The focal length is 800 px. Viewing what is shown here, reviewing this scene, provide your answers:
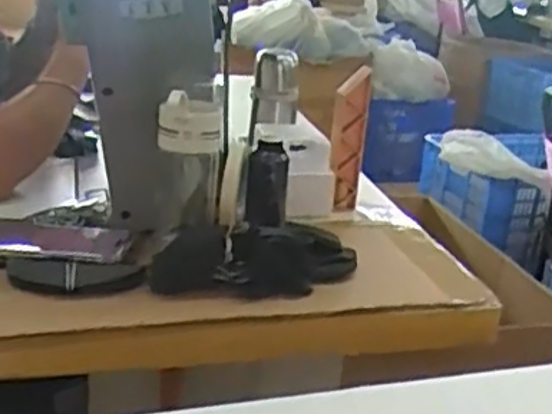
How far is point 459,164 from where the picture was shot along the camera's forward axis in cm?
198.9

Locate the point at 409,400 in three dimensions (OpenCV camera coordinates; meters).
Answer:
(0.114, 0.165, 0.676)

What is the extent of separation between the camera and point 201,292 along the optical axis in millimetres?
788

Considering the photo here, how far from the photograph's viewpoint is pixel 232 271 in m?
0.792

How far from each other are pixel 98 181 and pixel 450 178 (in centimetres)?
115.8

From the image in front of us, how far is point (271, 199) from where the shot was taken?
905 mm

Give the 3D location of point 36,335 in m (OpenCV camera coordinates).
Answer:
(-0.203, 0.110, 0.700)

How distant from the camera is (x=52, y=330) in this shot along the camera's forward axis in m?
0.704

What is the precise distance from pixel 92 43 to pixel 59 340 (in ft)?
0.976

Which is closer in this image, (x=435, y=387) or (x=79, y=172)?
(x=435, y=387)

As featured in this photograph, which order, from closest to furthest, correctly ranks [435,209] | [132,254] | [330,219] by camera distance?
[132,254], [330,219], [435,209]

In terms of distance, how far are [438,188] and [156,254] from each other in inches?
53.79

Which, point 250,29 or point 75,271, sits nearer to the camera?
point 75,271

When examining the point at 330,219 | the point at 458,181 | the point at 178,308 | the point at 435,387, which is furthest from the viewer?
the point at 458,181

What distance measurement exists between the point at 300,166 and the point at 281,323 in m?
0.276

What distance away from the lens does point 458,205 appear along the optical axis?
2009 mm

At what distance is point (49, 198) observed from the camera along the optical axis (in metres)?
1.041

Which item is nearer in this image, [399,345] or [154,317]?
[154,317]

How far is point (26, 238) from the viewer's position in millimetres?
866

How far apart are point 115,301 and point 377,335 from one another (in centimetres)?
25.9

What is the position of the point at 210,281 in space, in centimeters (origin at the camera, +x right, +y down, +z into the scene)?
(-6.4, 7.3, 78.9)

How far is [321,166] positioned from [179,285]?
29.5cm

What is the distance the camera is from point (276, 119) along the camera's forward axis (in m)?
1.067
